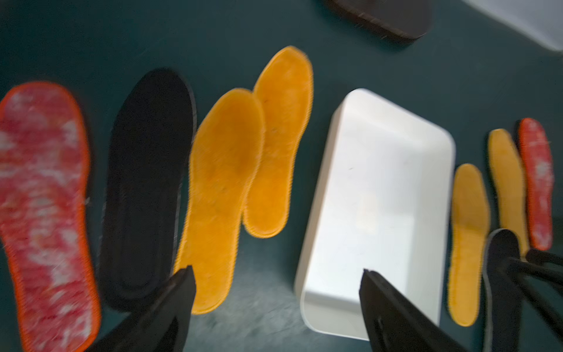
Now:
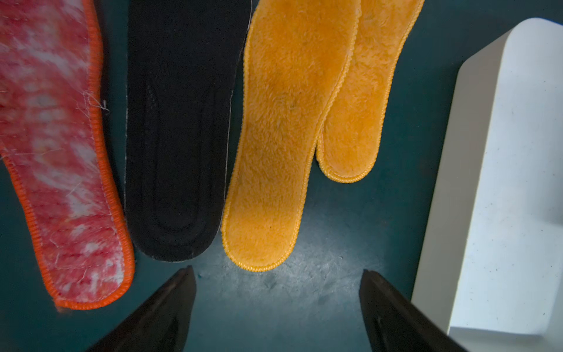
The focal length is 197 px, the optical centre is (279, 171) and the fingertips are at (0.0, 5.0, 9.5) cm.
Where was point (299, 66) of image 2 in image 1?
[227, 164]
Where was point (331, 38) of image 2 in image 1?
[247, 146]
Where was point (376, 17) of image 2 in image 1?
[278, 129]
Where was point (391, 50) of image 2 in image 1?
[289, 147]
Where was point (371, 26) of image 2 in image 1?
[275, 134]
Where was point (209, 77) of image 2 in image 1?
[164, 176]
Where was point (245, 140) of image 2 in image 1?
[190, 216]
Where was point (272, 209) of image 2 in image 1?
[211, 263]
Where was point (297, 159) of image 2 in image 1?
[228, 225]
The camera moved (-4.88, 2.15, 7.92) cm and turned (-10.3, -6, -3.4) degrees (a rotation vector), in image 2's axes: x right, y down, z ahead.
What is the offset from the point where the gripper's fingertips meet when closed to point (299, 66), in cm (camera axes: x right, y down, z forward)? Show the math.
In image 1: (227, 164)
Lens distortion: small, but non-square pixels can throw off triangulation
Depth ≈ 14.3 cm
Right of the camera ≈ 1.5 cm
Down from the camera ≈ -7.1 cm
From the fingertips = (right, down, depth) - fingertips = (1.5, -7.1, 14.3) - (0.0, 5.0, 9.5) = (1.5, -12.1, 4.8) cm
Between the fingers? no
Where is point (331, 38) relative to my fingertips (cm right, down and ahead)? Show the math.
In image 1: (247, 146)
Lens distortion: small, but non-square pixels can throw off triangulation
Depth ≈ 14.3 cm
Right of the camera ≈ 3.8 cm
Down from the camera ≈ -9.0 cm
From the fingertips = (right, down, depth) - fingertips = (3.8, -9.0, 14.3) - (0.0, 5.0, 9.5) = (3.8, -14.0, 4.8) cm
Between the fingers? no
